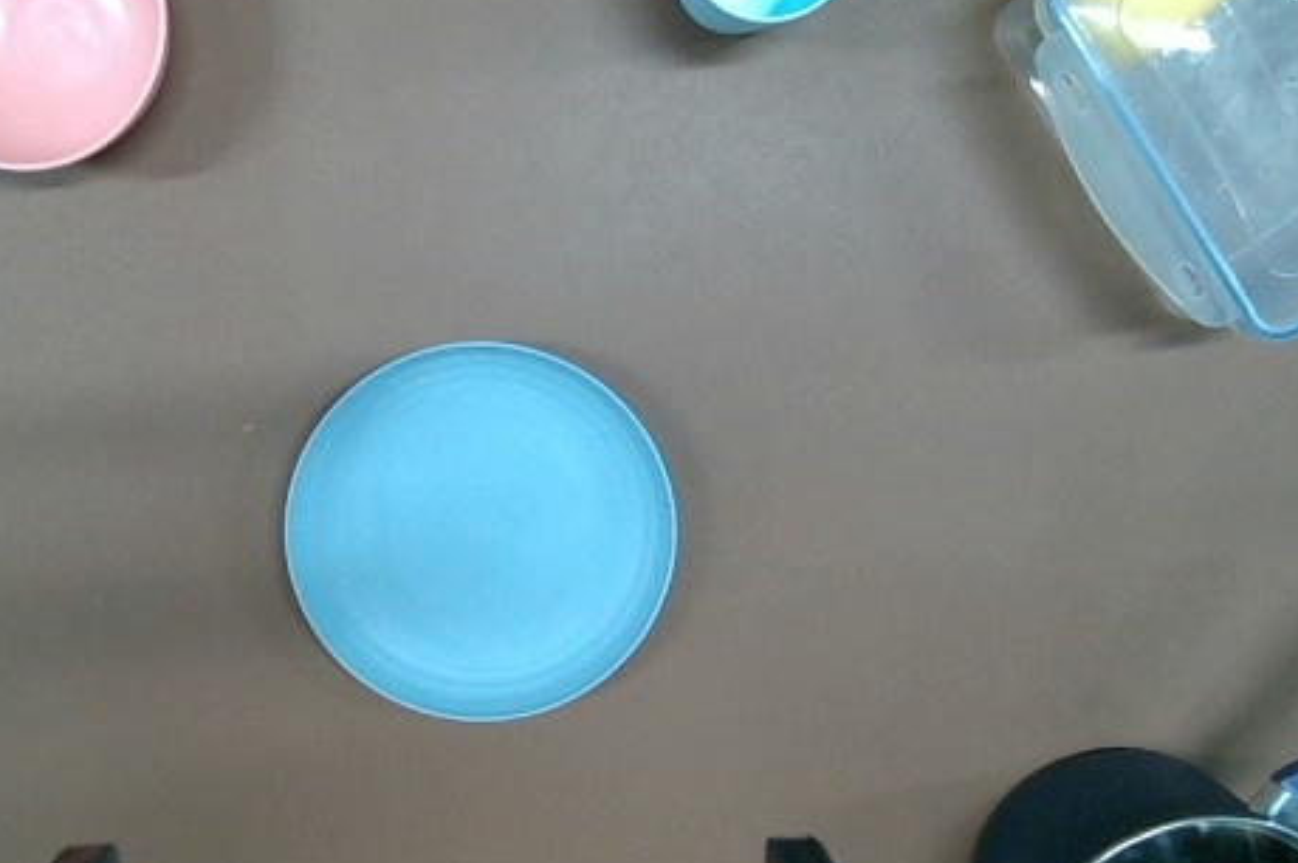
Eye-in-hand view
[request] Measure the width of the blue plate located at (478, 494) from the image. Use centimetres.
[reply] 20.2
